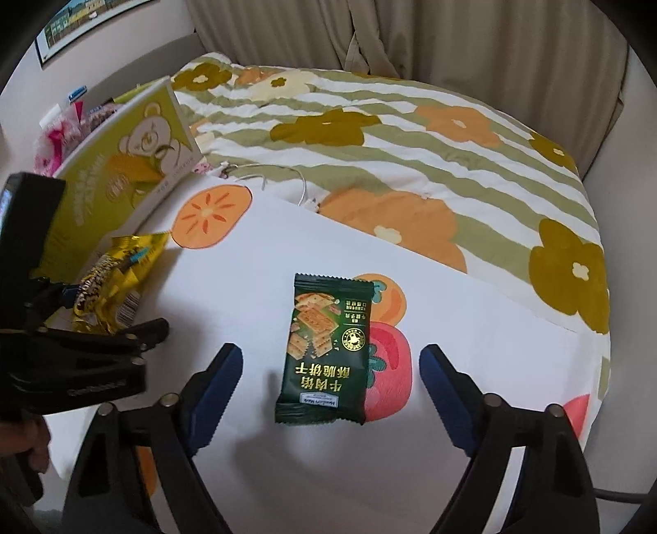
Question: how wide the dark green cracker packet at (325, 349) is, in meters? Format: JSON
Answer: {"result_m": 0.046}

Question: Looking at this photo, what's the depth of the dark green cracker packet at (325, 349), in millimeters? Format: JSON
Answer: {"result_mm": 135}

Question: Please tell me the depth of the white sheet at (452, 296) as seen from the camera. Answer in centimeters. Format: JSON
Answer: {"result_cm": 15.3}

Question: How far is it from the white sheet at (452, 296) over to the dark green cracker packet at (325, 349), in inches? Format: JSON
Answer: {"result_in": 3.5}

